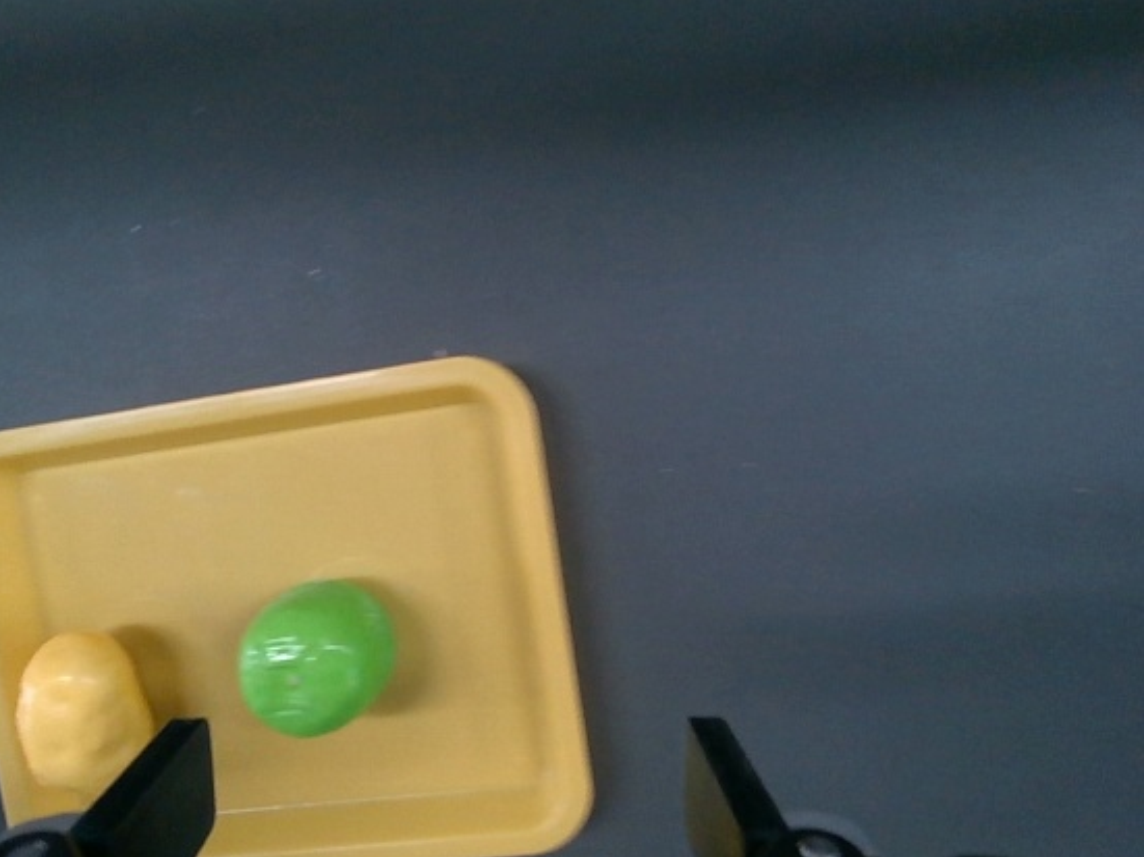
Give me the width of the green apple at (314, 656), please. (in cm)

About 8.4 cm

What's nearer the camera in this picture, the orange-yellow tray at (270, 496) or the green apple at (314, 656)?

The green apple

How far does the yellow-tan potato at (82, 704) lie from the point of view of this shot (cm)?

About 40.7 cm

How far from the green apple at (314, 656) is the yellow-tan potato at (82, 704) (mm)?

About 132 mm

